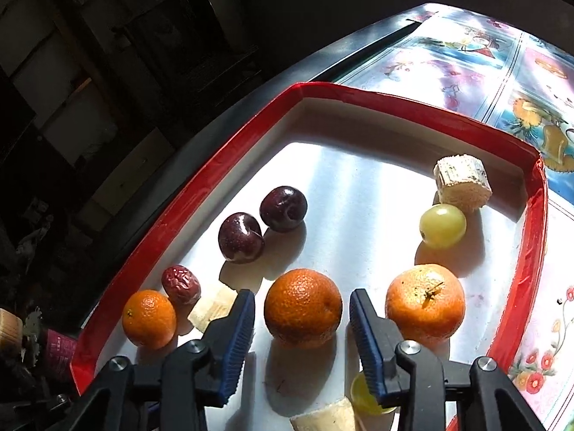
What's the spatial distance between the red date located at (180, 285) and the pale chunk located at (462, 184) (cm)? 16.4 cm.
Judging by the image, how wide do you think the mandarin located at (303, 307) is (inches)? 1.3 in.
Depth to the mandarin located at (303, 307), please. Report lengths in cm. 10.5 cm.
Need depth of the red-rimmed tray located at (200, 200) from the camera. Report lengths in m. 0.177 m.
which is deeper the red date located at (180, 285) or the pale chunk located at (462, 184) The red date.
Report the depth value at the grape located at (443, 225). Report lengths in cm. 11.7 cm.
